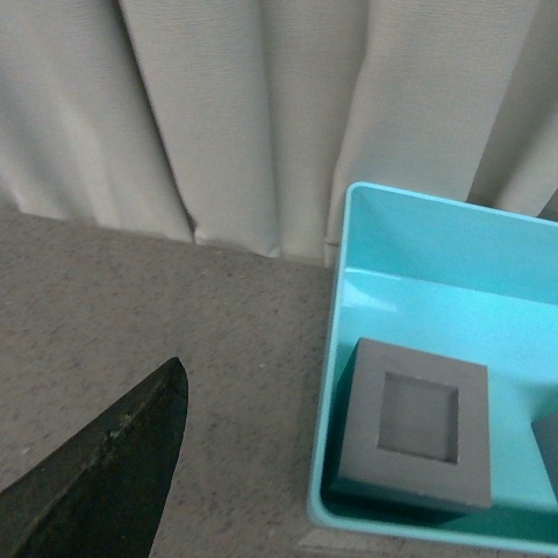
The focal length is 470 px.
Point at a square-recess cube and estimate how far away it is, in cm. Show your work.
Position in the image: (414, 448)
Endpoints: (408, 504), (431, 354)
Size in the image = √((431 - 408)² + (504 - 354)²) = 152 px
Real size ≈ 9.4 cm
Distance from the camera = focal length · real size / size in the image = 470 · 9.4 / 152 = 29.1 cm
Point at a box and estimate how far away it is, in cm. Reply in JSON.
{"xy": [512, 293], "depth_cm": 45.4}
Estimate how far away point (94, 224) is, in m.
0.428
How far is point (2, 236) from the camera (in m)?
0.401
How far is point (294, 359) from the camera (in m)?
0.383
